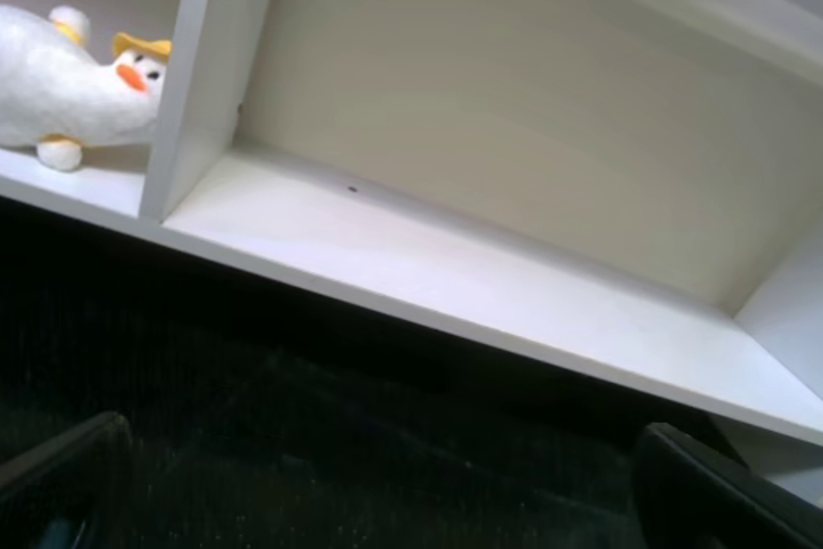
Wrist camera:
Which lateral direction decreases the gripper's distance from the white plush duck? left
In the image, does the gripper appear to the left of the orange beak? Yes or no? no
